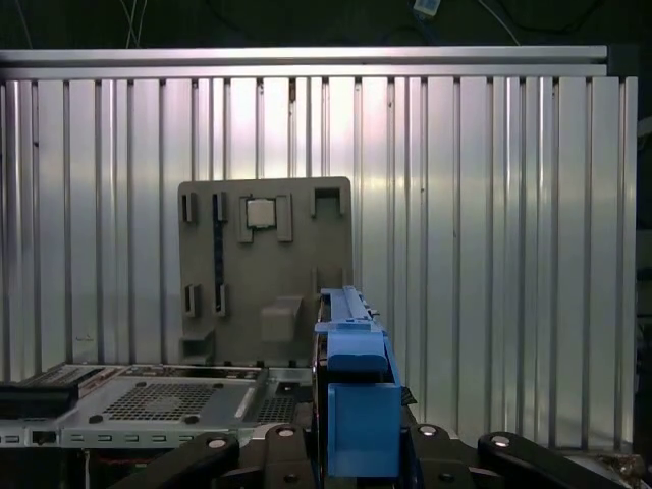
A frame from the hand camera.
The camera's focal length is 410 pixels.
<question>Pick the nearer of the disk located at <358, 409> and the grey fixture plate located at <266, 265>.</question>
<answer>the disk</answer>
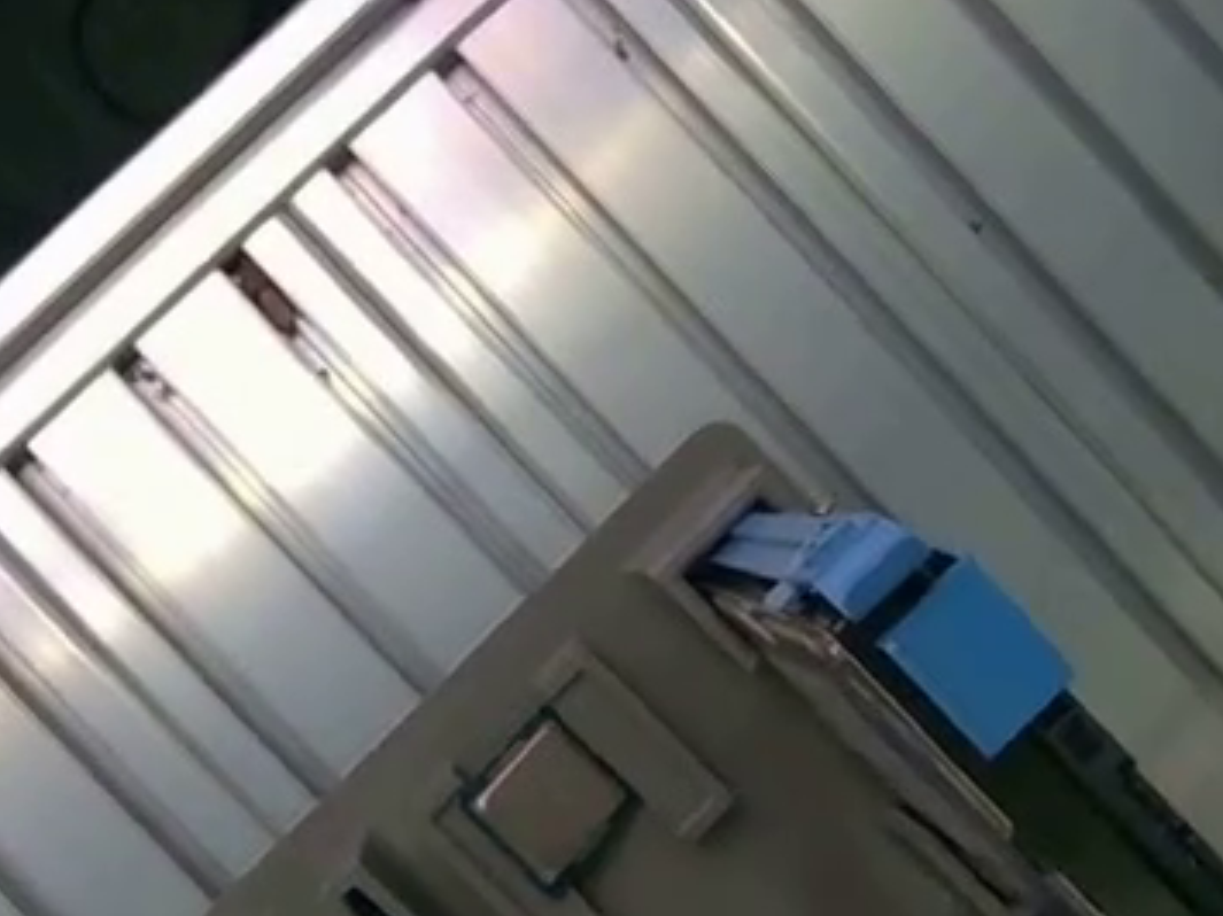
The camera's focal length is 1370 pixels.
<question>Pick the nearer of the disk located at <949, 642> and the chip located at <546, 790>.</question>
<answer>the disk</answer>
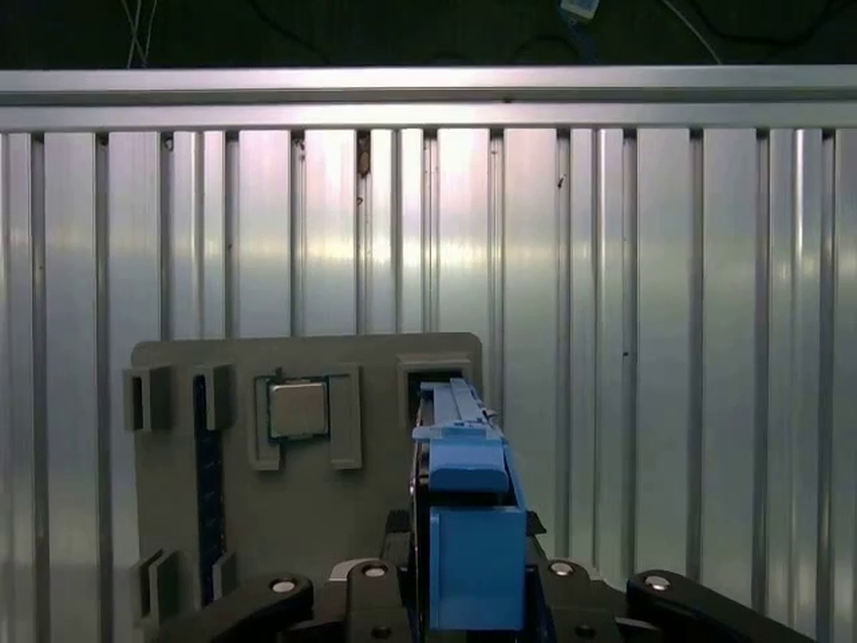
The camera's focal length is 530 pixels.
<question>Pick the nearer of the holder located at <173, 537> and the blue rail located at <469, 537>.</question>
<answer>the blue rail</answer>
